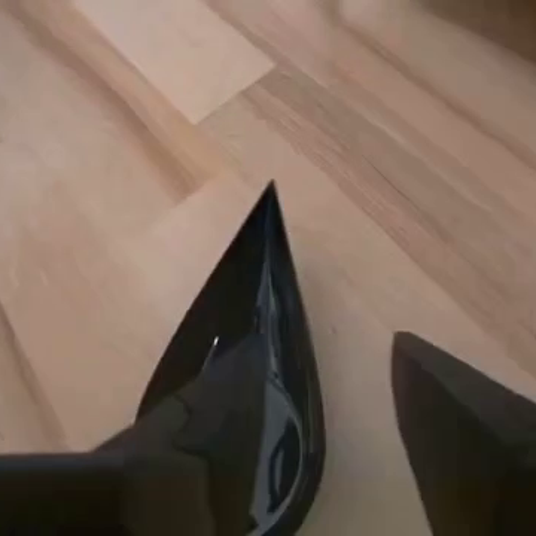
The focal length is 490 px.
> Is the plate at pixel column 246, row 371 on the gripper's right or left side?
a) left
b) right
a
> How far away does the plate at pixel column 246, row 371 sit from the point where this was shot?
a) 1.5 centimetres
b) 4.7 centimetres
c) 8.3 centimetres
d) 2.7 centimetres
c
